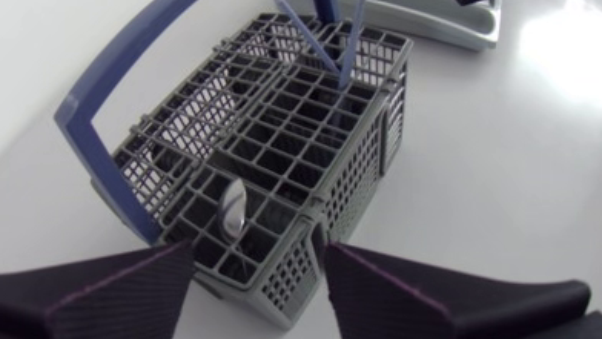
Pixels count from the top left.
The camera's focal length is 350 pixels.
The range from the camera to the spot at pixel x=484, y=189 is 29 centimetres.
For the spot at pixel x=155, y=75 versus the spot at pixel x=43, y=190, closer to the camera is the spot at pixel x=43, y=190.
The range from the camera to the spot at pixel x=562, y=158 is 29 centimetres.
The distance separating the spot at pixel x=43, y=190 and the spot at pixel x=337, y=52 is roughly 42 centimetres.
